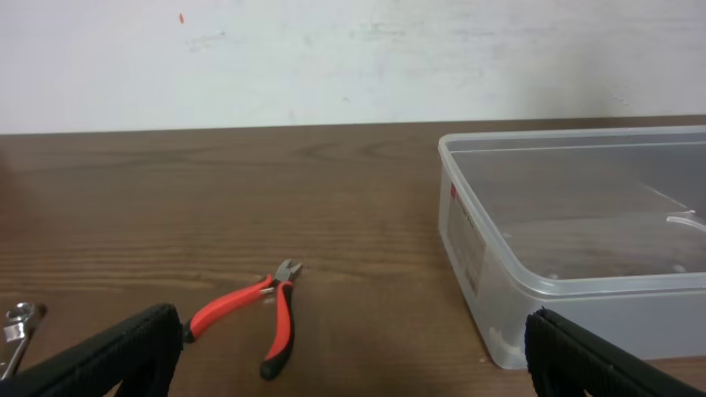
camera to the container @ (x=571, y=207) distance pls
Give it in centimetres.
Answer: The container @ (x=571, y=207) sits 38.7 cm from the camera.
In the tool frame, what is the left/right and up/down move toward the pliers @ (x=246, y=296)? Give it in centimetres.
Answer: Aligning the claw with the pliers @ (x=246, y=296) in the end effector's frame takes 8.9 cm left and 12.8 cm down.
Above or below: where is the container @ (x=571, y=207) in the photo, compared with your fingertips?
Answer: The container @ (x=571, y=207) appears above the fingertips in the photo.
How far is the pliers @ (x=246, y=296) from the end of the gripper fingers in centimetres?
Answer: Measured at the fingertips, my distance to the pliers @ (x=246, y=296) is 22.2 cm.
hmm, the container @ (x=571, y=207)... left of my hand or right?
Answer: To grasp the container @ (x=571, y=207), the jaws have to slide right.
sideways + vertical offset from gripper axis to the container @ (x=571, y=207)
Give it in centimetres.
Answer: The in-plane displacement from the gripper axis to the container @ (x=571, y=207) amounts to 23.5 cm right and 10.7 cm down.
